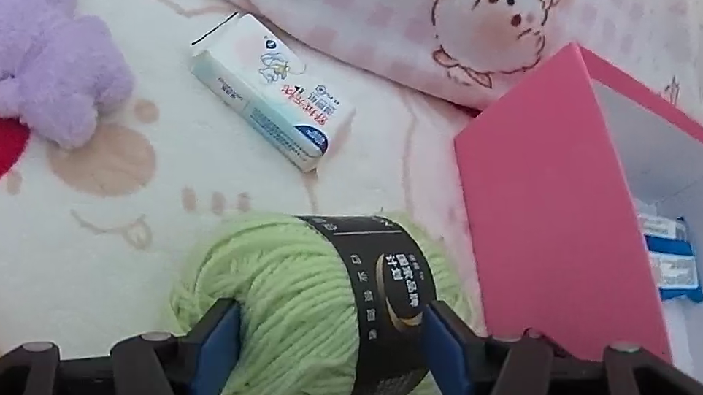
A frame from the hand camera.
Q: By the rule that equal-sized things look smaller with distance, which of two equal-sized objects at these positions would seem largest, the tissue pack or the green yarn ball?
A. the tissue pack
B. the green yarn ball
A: B
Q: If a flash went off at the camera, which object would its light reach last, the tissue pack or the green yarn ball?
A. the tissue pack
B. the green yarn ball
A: A
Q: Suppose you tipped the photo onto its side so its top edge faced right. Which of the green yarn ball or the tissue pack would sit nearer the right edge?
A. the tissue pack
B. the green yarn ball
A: A
